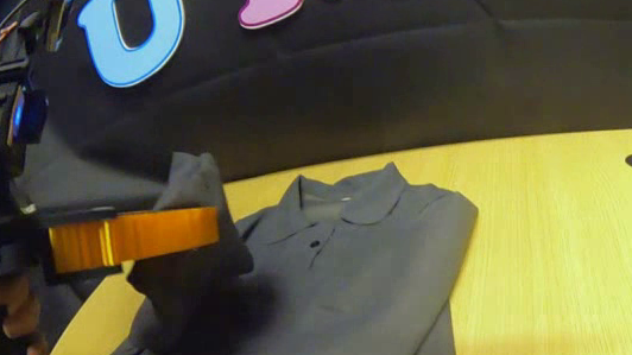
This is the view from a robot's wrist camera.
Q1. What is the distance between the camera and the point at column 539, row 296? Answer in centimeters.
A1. 26.2 cm

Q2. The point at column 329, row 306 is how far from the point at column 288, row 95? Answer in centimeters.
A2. 44.2 cm

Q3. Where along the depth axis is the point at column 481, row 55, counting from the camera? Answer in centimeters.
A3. 51.1 cm

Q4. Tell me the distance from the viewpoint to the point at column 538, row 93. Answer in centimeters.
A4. 51.5 cm

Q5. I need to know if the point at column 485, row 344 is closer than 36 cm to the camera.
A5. yes

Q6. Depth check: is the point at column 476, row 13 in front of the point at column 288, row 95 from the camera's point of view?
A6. yes

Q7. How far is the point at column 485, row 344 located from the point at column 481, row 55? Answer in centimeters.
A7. 46.4 cm

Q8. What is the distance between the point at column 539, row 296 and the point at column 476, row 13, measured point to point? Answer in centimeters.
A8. 44.2 cm

